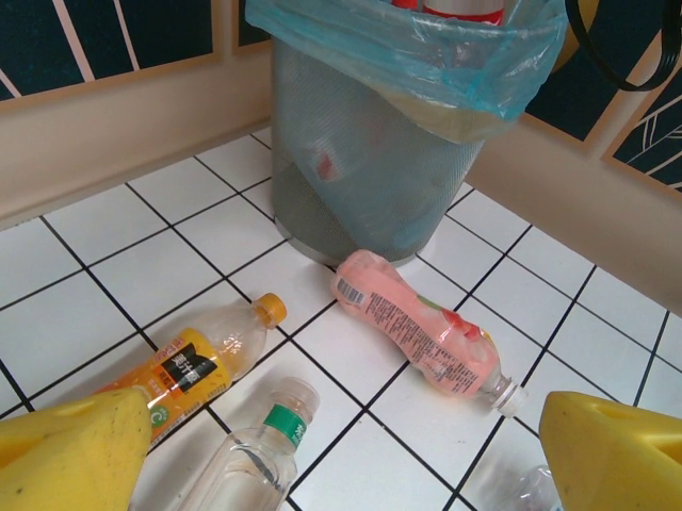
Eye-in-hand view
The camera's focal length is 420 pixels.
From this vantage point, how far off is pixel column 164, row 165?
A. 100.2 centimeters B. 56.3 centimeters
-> B. 56.3 centimeters
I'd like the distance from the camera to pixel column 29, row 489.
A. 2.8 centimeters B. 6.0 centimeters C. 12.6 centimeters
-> B. 6.0 centimeters
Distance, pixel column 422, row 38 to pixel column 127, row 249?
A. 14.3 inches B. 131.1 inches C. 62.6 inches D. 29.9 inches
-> A. 14.3 inches
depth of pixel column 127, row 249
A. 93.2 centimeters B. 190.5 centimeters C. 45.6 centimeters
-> C. 45.6 centimeters
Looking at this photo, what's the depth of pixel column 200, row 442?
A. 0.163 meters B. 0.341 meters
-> B. 0.341 meters
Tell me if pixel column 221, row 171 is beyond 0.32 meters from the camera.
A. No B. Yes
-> B. Yes
